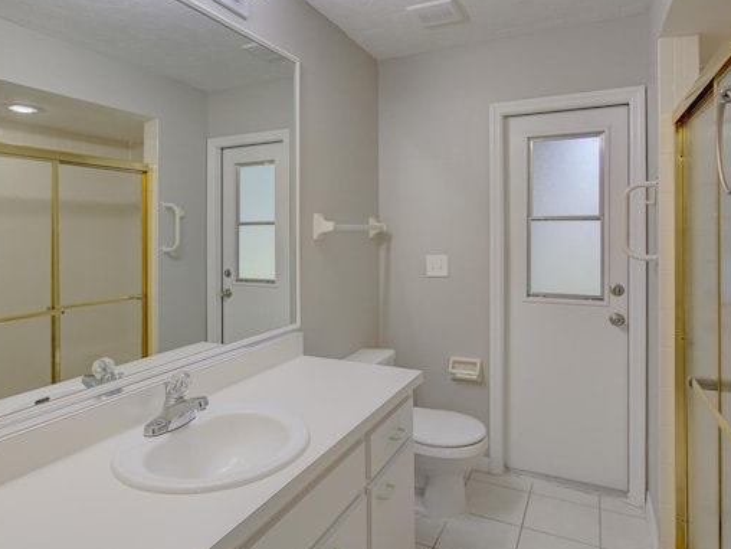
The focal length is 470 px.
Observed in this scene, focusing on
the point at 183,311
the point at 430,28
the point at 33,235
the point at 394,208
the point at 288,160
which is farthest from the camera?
the point at 394,208

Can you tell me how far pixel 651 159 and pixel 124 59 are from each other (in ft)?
6.72

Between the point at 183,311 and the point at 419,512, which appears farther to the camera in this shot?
the point at 419,512

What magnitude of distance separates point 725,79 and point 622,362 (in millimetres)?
1512

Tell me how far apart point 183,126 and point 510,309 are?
1843mm

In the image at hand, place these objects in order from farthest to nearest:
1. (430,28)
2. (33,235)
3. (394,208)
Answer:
(394,208)
(430,28)
(33,235)

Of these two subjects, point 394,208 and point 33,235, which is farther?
point 394,208

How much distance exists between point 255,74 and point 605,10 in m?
1.62

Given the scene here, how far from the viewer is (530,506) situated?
7.38ft

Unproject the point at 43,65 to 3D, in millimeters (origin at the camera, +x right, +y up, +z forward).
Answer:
(-744, 482, 1048)

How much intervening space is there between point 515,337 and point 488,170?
899 mm

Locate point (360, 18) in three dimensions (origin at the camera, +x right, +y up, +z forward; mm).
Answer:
(-25, 1206, 2181)

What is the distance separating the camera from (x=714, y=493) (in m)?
1.36

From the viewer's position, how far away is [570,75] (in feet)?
7.61

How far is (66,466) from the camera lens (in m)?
1.01

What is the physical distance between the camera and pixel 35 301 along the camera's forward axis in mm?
1049

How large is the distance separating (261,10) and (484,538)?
2308 millimetres

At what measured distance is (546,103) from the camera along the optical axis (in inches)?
92.5

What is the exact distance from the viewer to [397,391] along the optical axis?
5.02 ft

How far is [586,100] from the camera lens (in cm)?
228

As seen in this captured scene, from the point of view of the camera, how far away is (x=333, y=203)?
225cm

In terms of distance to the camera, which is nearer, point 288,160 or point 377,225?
point 288,160

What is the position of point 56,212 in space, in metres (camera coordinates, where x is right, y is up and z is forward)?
(-0.72, 0.15, 1.07)
